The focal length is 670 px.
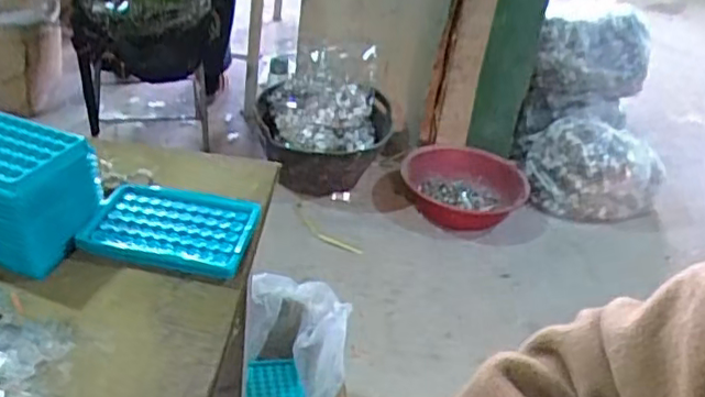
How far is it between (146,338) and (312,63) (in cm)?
160.9

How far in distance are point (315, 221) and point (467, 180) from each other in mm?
508

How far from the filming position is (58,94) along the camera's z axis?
2.06m

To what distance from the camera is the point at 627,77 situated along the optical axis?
6.716ft

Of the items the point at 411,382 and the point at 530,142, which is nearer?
the point at 411,382

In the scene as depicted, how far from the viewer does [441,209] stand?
1.91m

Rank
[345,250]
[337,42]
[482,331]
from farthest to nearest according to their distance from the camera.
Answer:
1. [337,42]
2. [345,250]
3. [482,331]

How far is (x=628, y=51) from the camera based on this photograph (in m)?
2.02

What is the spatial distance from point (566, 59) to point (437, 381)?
106.8 cm

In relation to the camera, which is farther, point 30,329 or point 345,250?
point 345,250

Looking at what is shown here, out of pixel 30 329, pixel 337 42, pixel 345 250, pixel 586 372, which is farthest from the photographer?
pixel 337 42

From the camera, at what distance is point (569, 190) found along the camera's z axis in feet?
6.43

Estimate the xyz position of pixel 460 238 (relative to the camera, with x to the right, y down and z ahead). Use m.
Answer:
(0.292, 0.108, 1.859)

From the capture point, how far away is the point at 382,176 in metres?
2.09

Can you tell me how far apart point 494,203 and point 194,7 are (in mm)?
983

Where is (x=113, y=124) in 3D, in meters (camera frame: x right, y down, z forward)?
(-0.719, -0.222, 1.993)

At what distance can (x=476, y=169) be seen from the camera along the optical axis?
2086mm

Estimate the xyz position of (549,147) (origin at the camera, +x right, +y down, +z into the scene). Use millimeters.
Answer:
(577, -149, 2025)

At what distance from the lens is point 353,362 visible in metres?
1.40

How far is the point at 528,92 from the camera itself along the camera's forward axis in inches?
79.76

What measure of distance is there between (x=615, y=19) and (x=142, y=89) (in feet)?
4.79

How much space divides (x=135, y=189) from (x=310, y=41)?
1.55m

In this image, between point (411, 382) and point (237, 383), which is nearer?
point (237, 383)
